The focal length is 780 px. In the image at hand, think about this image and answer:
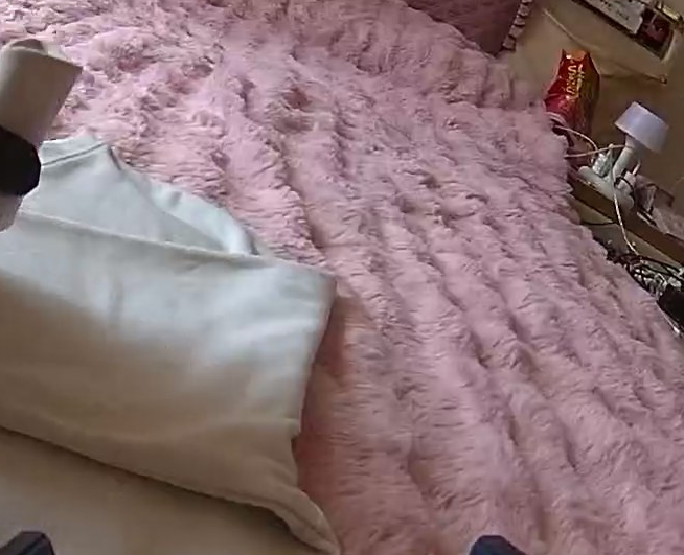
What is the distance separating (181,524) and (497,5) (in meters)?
1.95

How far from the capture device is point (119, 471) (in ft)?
0.91

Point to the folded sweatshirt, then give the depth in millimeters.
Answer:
(87,325), 343 millimeters

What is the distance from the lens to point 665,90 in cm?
227.6

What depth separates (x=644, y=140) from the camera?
4.981 ft

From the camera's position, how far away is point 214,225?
19.02 inches

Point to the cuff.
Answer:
(32, 78)

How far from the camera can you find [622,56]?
2.05 meters

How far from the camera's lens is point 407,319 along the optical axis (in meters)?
0.53

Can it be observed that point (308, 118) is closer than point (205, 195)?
No

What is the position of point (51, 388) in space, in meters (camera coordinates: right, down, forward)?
(-0.112, 0.042, 0.286)

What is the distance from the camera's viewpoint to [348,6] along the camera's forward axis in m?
1.64

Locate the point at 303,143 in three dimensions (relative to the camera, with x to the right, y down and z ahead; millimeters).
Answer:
(-38, -140, 809)

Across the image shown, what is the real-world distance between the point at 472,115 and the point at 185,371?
3.922 feet

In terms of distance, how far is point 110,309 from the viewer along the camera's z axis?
36.4 centimetres

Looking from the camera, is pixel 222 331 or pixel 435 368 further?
pixel 435 368

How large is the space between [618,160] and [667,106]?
101.1 cm

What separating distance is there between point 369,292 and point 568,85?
1550 millimetres

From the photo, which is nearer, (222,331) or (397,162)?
(222,331)
